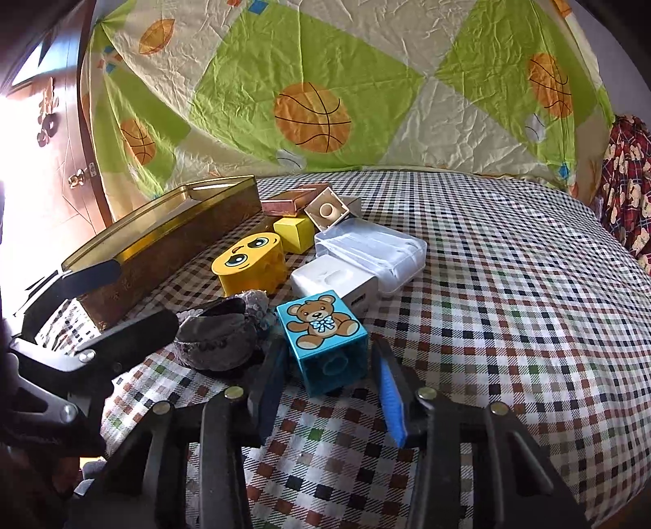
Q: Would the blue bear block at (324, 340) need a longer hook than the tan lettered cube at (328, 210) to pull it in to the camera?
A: no
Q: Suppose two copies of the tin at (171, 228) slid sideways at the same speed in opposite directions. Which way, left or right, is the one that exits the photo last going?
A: right
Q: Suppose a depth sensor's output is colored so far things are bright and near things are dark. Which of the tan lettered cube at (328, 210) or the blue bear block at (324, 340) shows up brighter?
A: the tan lettered cube
